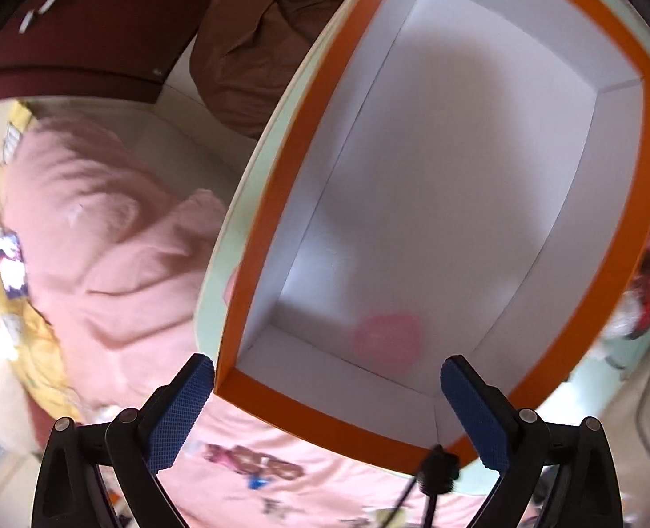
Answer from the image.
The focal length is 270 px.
Prompt: closest to cam between the surface at (487, 456) and the surface at (528, 301)? Answer in a sentence.
Response: It looks like the surface at (487, 456) is nearer.

Prompt: Estimate the distance between the camera and the surface at (155, 332). Answer in a sentence.
Response: That's 28 centimeters.

Prompt: Distance of the surface at (181, 73) from camera < 140 centimeters?
Response: Yes.

Prompt: Of the two, the surface at (152, 413) and the surface at (400, 217), which is closest to the camera? Answer in a sentence.
Response: It's the surface at (152, 413).

Prompt: Give me the depth of the surface at (411, 391). Tell me briefly.
Response: 17 centimeters.

